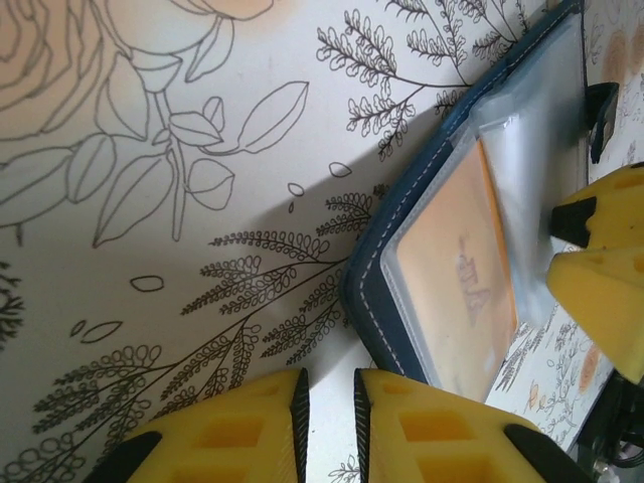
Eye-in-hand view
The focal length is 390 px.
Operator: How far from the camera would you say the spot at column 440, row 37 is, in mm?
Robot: I'd estimate 106 millimeters.
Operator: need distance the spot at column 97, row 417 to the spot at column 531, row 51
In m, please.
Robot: Roughly 0.156 meters in a straight line.
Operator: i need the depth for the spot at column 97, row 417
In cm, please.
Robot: About 6.6 centimeters from the camera.
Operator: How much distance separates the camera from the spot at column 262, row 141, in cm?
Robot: Roughly 7.7 centimeters from the viewpoint.
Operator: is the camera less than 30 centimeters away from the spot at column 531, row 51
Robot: Yep.
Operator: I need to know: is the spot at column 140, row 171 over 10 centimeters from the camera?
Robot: Nope.
